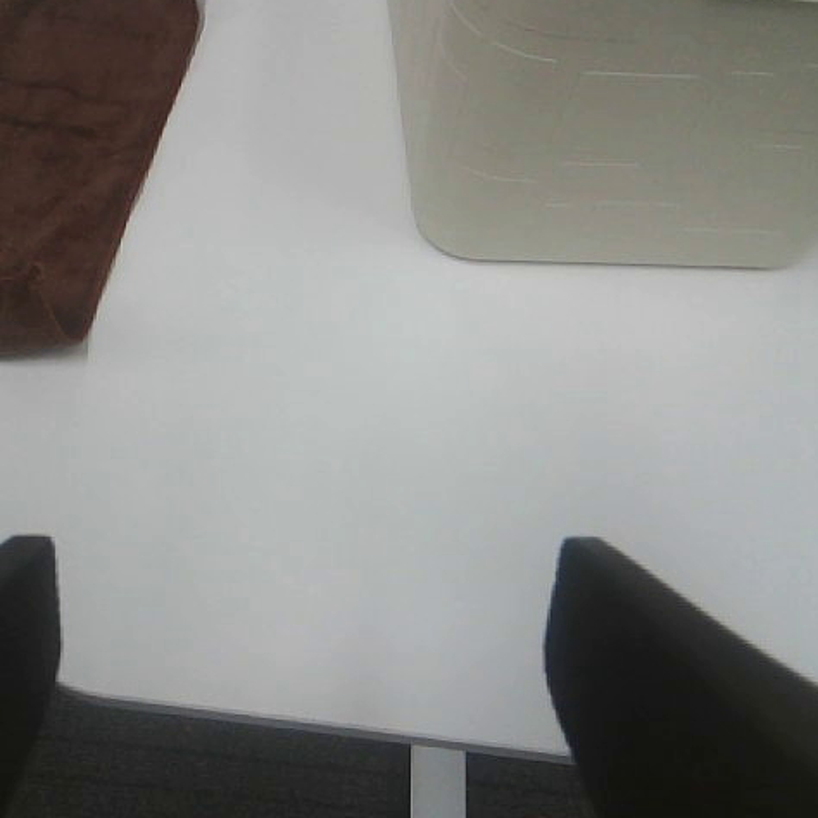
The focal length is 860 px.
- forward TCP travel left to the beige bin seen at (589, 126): 26 centimetres
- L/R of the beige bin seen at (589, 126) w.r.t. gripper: Right
